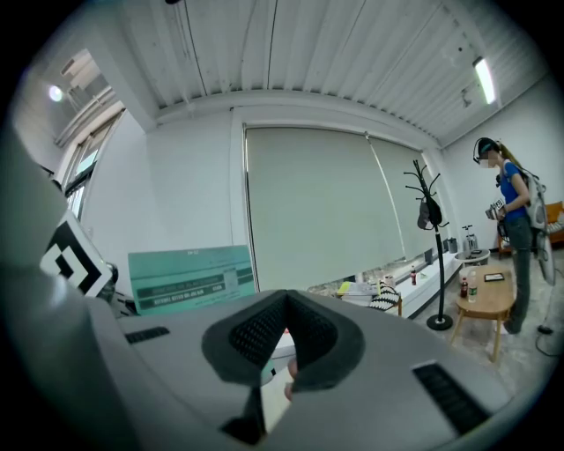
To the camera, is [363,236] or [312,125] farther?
[312,125]

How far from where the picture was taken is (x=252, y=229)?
1075 millimetres

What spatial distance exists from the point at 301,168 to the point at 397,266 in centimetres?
169.0

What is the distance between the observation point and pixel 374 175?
140.2 cm

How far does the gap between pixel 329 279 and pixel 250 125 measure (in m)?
1.776

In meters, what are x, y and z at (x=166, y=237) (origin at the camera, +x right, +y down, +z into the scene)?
(-0.933, 0.084, 0.829)

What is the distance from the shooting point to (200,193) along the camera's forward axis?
93.3 centimetres

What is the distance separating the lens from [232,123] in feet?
3.529

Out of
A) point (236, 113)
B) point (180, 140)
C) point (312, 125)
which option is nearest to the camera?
point (180, 140)

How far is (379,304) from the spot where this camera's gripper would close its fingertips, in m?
0.742

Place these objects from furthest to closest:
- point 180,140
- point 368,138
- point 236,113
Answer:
point 368,138
point 236,113
point 180,140

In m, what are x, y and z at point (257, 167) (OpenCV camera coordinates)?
(-0.267, -0.559, 1.187)

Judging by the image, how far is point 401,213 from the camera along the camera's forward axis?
4.512ft

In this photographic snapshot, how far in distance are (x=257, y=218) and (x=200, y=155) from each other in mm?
788

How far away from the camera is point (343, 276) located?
111.4 cm

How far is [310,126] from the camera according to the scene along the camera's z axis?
1374mm

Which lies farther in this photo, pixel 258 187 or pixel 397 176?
pixel 397 176

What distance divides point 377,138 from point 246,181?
6.714ft

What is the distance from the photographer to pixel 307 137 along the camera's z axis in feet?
4.421

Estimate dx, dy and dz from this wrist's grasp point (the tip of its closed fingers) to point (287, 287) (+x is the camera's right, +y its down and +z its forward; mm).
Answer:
(21, 444, 921)

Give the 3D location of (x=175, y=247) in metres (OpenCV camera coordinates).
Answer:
(-0.831, 0.155, 0.832)

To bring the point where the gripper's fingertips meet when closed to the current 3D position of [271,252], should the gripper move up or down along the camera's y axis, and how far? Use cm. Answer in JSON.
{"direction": "down", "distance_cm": 15.6}

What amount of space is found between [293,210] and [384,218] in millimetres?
1067

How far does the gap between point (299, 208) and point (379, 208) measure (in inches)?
37.41

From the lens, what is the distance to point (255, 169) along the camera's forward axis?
3.873ft

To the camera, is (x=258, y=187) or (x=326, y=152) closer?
(x=258, y=187)

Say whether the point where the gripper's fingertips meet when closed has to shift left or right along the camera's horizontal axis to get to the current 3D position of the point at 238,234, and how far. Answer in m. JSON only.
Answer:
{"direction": "left", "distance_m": 0.323}
